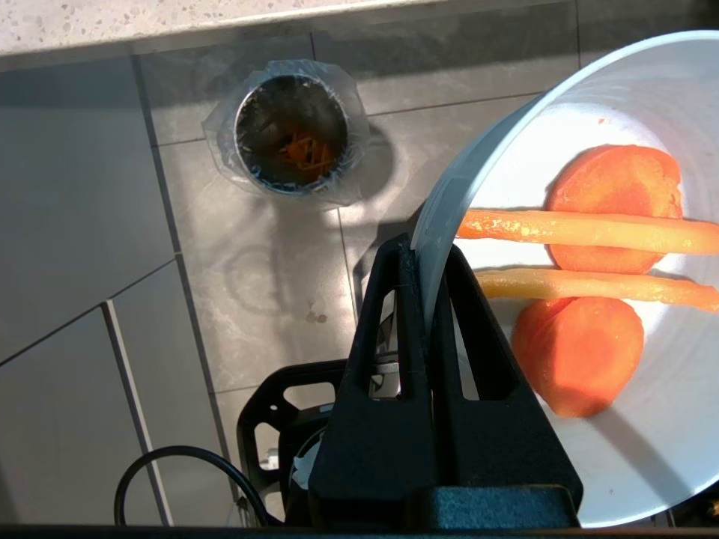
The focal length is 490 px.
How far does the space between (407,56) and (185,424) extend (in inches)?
34.83

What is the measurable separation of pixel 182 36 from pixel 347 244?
86.3 centimetres

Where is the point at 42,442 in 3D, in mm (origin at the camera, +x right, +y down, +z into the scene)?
(-339, 186, 527)

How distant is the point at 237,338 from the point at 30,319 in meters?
0.655

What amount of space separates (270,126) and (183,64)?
284 millimetres

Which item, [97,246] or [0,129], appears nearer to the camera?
[0,129]

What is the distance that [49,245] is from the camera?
1.955ft

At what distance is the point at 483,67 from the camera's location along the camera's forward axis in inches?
42.36

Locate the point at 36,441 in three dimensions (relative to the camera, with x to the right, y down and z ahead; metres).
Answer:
(-0.339, 0.181, 0.517)

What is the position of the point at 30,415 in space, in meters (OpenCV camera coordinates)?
(-0.344, 0.153, 0.516)

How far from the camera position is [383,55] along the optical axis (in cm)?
105.5

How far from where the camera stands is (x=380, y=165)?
43.71 inches

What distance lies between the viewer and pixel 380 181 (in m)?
1.118

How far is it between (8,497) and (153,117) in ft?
2.647

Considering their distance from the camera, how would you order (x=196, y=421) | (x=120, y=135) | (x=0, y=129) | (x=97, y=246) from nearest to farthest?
(x=0, y=129) → (x=97, y=246) → (x=120, y=135) → (x=196, y=421)

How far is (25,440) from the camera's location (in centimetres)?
50.2

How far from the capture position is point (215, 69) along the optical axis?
1.040 m

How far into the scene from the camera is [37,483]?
20.02 inches

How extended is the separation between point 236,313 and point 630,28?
1118 mm

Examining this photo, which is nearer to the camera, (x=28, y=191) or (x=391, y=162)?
(x=28, y=191)

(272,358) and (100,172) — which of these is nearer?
(100,172)

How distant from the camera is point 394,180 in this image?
3.672ft

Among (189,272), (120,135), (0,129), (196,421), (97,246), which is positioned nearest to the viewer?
(0,129)
